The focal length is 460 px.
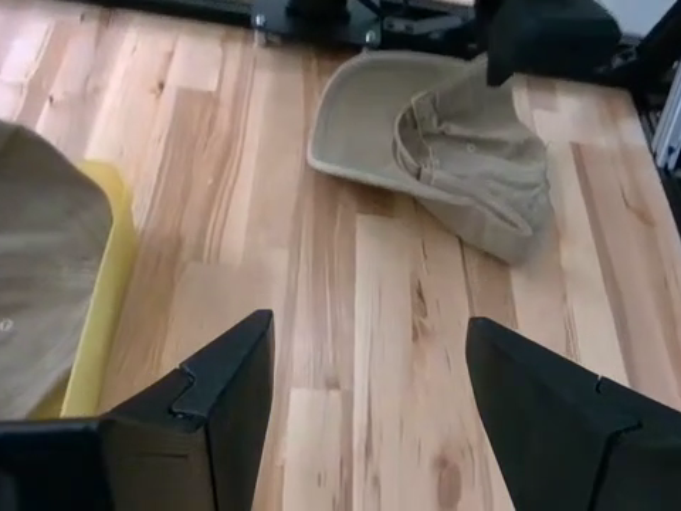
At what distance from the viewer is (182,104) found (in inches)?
16.49

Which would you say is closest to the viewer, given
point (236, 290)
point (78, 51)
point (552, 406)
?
point (552, 406)

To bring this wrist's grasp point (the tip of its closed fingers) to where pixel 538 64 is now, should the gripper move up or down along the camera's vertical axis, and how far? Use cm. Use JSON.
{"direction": "up", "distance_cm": 12.9}

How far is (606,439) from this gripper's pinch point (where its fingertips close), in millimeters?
55

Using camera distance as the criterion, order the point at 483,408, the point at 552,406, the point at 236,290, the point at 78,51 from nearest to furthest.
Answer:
the point at 552,406, the point at 483,408, the point at 236,290, the point at 78,51

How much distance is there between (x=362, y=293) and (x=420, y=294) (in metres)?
0.048

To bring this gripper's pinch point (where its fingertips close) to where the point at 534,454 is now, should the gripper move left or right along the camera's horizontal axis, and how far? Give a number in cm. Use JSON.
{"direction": "right", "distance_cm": 2.2}

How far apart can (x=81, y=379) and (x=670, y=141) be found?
60.2 cm

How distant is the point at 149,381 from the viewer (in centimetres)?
30.9

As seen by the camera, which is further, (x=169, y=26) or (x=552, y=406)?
(x=169, y=26)

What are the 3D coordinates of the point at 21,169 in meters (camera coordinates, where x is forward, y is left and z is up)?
(0.283, 0.196, 0.053)

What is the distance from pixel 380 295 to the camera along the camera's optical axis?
36.5 cm

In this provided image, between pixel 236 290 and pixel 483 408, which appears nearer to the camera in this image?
pixel 483 408

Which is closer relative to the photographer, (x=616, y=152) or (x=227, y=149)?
(x=227, y=149)

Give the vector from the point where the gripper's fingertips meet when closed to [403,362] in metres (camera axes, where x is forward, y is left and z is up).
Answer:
(0.234, -0.036, -0.060)

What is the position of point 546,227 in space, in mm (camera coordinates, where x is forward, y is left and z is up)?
(424, -192, 26)

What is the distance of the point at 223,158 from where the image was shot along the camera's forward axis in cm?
39.9

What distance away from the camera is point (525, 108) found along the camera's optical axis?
1.656 ft

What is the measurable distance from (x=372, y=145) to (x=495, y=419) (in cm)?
35.3

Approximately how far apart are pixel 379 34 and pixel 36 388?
0.431 m

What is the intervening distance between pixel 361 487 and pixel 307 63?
39.1 centimetres

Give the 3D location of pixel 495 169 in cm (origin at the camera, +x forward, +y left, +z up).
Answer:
(42.2, -14.3, 7.9)

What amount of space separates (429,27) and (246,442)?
1.647ft

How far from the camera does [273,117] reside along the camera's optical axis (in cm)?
42.9

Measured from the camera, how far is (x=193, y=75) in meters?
0.436

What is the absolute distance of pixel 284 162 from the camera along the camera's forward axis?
0.408m

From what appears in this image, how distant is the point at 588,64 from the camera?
0.855 ft
